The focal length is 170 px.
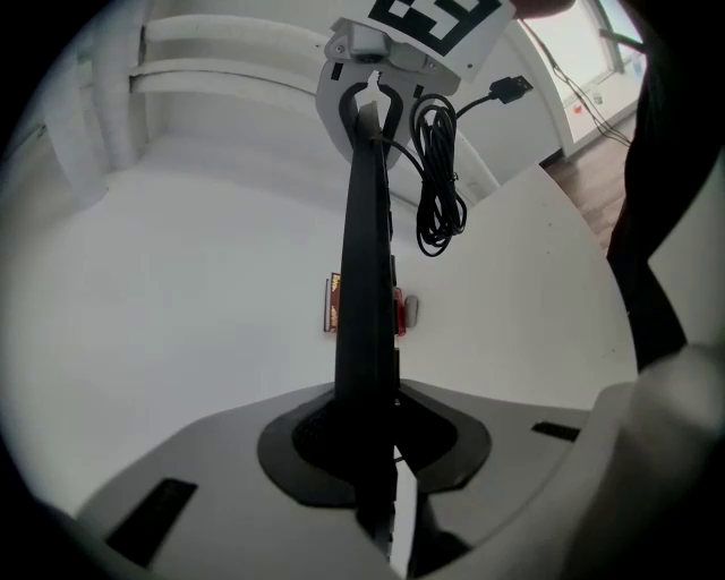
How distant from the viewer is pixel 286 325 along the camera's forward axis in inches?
16.92

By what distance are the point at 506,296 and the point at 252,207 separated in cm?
77.7

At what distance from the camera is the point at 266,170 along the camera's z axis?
57.2cm

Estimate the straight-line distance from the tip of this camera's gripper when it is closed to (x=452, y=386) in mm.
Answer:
413

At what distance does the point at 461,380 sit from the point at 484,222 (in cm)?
41.1

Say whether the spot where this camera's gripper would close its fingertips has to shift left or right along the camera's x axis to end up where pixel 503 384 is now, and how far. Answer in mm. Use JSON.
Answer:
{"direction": "right", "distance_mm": 298}

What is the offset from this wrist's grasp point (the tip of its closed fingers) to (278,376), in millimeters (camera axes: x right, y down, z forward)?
(-218, 157, 264)

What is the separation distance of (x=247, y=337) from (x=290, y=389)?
0.554ft

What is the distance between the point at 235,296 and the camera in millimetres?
383

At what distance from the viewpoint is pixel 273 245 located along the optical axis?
490 millimetres

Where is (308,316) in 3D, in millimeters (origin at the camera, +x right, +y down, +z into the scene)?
(-154, 70, 473)

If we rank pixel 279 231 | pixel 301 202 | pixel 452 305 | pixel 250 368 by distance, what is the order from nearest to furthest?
pixel 250 368 → pixel 452 305 → pixel 279 231 → pixel 301 202

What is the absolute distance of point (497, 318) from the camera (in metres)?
0.324

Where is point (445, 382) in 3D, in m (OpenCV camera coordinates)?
(0.228, 0.248, 0.410)

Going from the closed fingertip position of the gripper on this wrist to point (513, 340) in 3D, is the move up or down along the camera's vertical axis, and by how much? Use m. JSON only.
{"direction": "down", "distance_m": 0.049}

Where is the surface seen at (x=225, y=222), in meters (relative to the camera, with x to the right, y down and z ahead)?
(-0.424, -0.217, 0.425)

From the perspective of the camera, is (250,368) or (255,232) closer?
(250,368)

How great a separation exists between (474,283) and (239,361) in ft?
1.987

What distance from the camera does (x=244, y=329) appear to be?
14.58 inches

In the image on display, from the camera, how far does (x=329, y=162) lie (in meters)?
0.719

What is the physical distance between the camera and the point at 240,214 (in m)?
0.459

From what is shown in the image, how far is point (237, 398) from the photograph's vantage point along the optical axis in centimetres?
30.4

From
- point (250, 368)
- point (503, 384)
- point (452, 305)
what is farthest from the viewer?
point (452, 305)

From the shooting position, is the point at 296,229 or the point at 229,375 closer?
the point at 229,375

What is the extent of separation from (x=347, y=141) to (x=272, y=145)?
2.625 feet

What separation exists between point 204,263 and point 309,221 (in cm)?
37.8

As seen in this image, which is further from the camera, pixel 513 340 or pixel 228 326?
pixel 228 326
